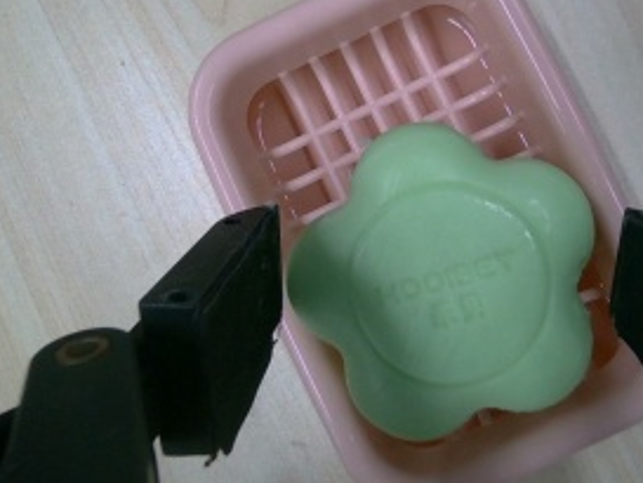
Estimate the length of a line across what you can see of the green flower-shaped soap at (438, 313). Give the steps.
True span ≈ 6.2 cm
Edge pixels: (436, 437), (443, 129)
Apparent span = √((443 − 436)² + (437 − 129)²) = 308 px
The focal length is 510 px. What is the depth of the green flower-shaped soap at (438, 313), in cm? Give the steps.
Distance = focal length × true span / apparent span = 510 × 6.2 / 308 = 10.3 cm
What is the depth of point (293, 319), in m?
0.118
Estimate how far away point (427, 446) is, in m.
0.125
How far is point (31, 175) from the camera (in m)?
0.155
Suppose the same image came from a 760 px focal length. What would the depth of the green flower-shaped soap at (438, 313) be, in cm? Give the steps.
Distance = focal length × true span / apparent span = 760 × 6.2 / 308 = 15.3 cm
